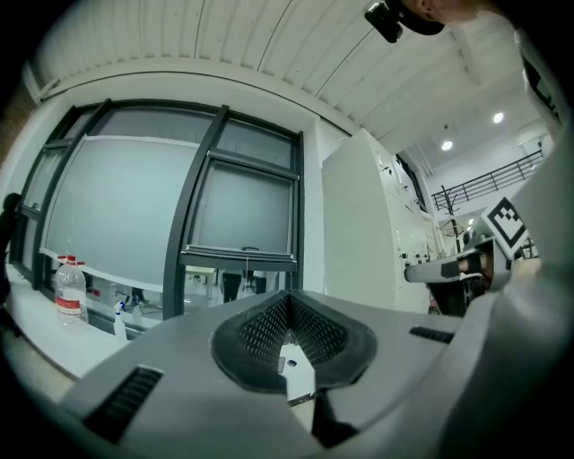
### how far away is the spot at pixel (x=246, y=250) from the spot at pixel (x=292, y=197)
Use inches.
approximately 25.2 in

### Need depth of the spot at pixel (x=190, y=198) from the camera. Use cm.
approximately 80.5 cm

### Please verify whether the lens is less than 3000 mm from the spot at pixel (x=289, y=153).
yes

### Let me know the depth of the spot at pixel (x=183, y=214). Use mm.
approximately 753 mm

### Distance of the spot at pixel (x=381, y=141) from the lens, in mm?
approximately 1733 mm

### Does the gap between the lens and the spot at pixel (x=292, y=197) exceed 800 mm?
yes

